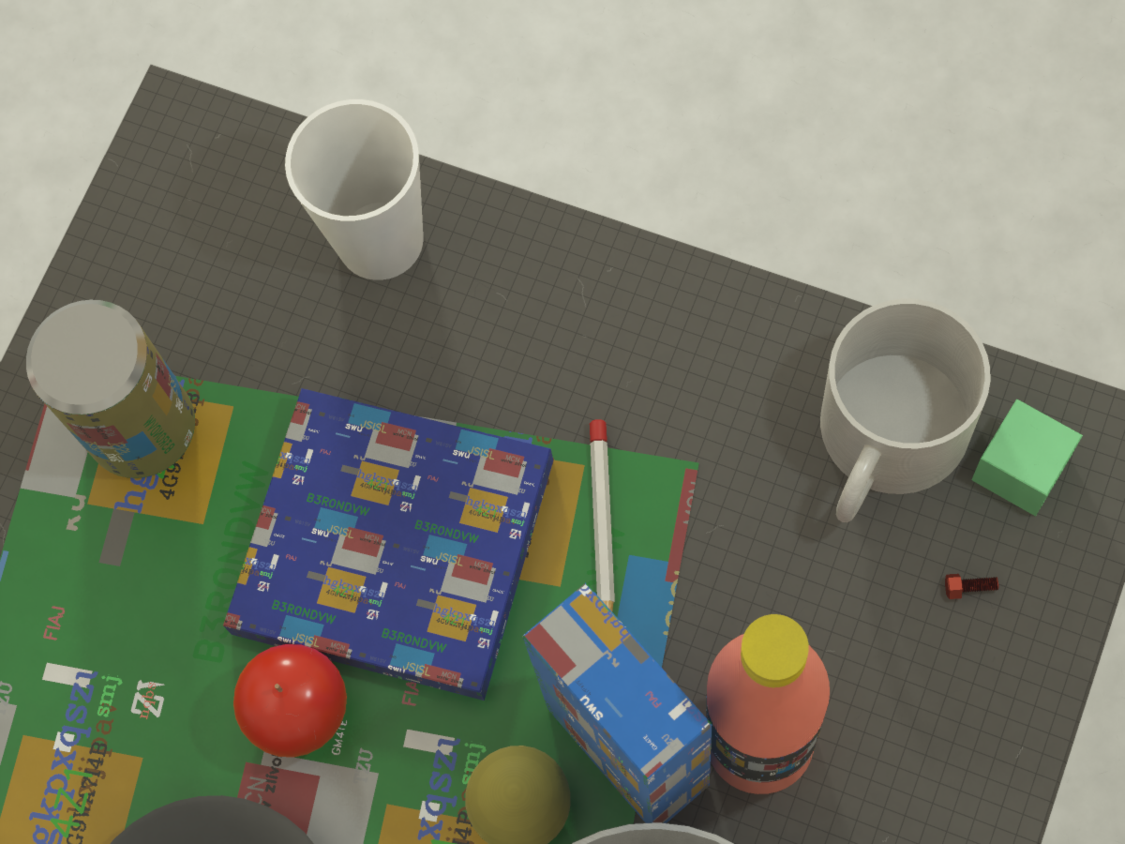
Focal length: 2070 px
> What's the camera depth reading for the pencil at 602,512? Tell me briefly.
118.3 centimetres from the camera.
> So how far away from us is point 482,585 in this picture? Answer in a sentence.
That's 115.8 centimetres.
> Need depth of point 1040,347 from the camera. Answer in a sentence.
That's 216.5 centimetres.
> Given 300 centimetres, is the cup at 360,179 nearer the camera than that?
yep
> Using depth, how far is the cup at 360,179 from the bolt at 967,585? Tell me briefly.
Estimated: 42.7 centimetres.
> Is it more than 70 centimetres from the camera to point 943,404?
yep
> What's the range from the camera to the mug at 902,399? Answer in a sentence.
I'd say 120.0 centimetres.
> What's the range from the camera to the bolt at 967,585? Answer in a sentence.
Its depth is about 115.7 centimetres.
